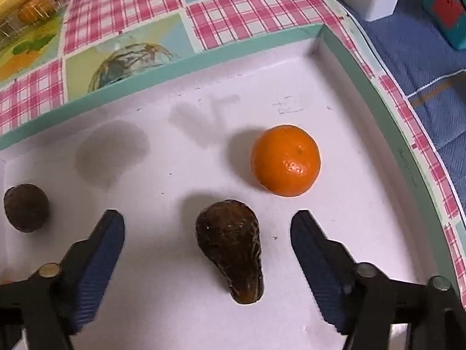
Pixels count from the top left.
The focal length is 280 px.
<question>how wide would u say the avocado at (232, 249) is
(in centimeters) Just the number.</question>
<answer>2.8</answer>
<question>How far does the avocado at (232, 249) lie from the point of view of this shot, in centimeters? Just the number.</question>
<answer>12.7</answer>
